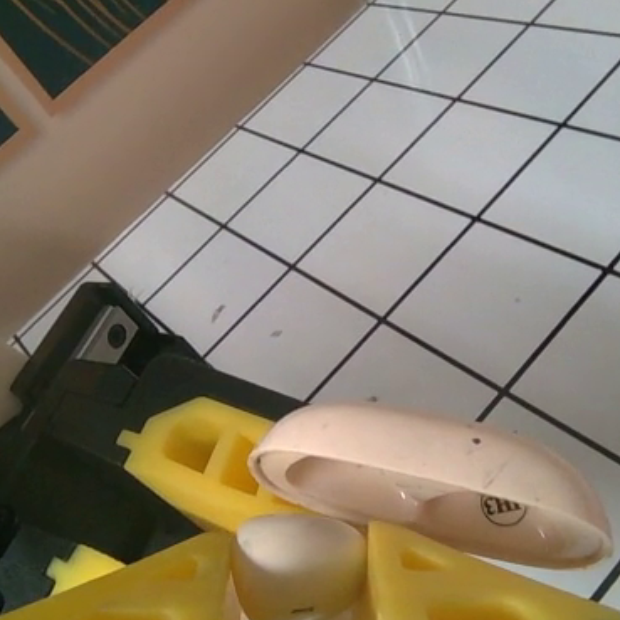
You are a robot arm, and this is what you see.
Would the lid need to be moved right to sit directly in line with the unmoving gripper? Reply YES or NO.
NO.
To place the tiny cream plastic earbud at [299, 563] at the lid, which direction across the image would it travel, left or right?
right
